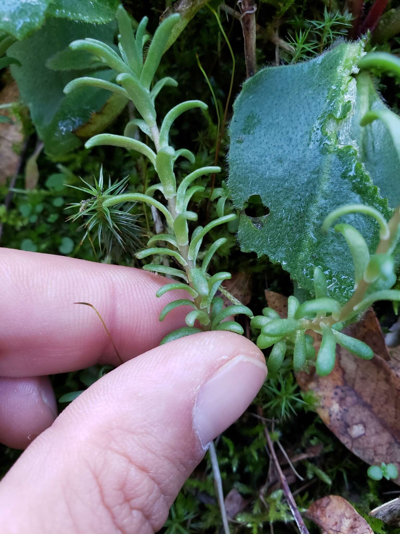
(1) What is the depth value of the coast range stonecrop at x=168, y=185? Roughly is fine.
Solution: 9 cm
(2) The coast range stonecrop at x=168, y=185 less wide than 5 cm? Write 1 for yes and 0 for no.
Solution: 1
